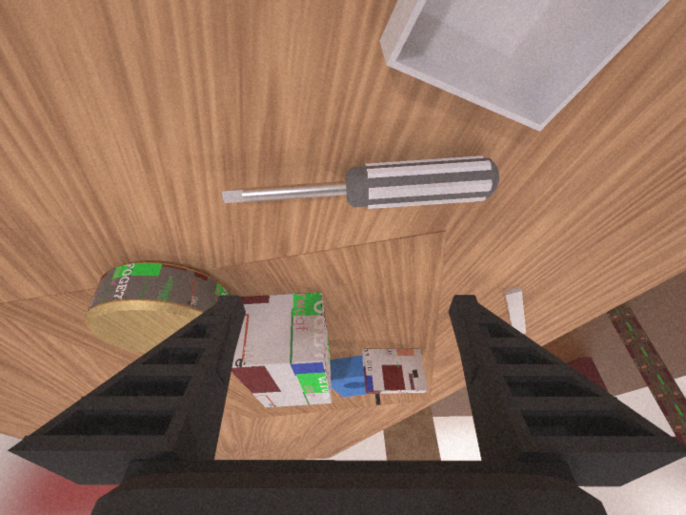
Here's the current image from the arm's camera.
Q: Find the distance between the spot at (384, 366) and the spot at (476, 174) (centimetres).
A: 25.9 cm
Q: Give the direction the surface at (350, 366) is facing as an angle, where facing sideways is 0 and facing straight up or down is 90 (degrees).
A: 0°
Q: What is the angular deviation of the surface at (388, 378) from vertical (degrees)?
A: 0°
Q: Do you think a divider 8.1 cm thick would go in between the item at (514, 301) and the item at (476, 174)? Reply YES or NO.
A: YES
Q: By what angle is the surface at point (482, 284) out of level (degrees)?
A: 0°
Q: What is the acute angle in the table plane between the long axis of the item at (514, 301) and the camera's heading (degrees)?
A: 24°
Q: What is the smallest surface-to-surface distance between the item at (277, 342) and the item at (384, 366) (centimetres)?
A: 3.7 cm
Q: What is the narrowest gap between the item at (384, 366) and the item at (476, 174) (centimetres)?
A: 23.5 cm
